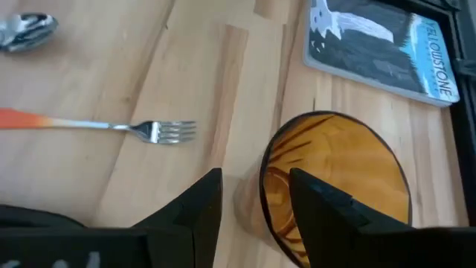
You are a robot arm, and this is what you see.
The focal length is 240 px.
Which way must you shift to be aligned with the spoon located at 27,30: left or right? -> Left.
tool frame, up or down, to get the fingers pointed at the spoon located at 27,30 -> Up.
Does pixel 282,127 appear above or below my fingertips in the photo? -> Above.
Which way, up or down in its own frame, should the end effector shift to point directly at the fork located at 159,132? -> Down.
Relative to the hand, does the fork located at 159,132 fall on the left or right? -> Left.
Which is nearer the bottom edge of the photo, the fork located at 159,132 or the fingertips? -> The fingertips.
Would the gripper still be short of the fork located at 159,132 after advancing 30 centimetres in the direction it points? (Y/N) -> N.
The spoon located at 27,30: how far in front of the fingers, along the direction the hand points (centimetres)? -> Approximately 14.2 centimetres.
